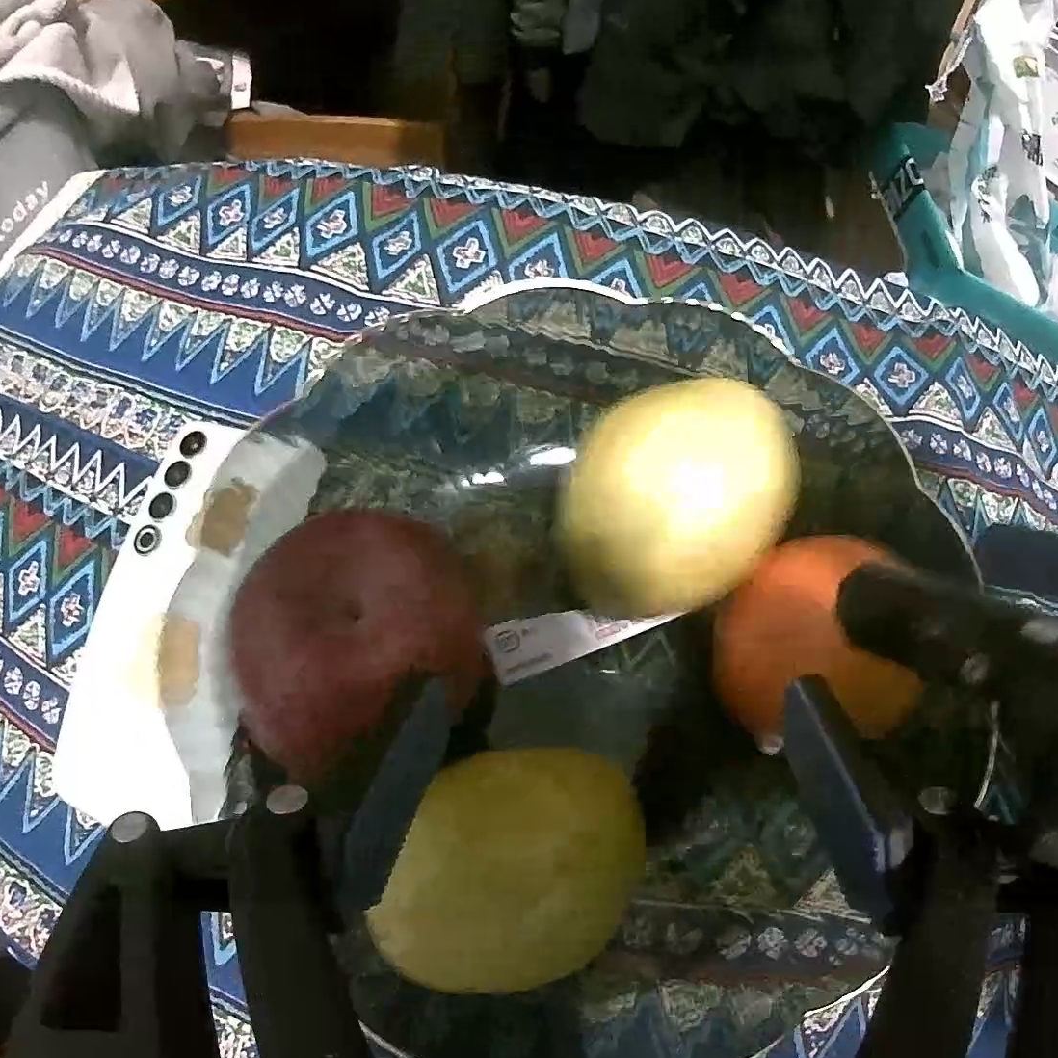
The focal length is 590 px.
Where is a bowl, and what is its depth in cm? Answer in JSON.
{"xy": [886, 453], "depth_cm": 18.5}
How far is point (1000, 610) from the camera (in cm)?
8.0
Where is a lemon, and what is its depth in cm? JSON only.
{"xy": [510, 869], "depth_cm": 10.9}
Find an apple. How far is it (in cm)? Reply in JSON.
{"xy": [346, 638], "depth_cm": 12.4}
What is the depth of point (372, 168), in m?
0.244
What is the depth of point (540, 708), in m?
0.181
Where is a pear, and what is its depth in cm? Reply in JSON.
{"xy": [678, 491], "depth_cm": 15.0}
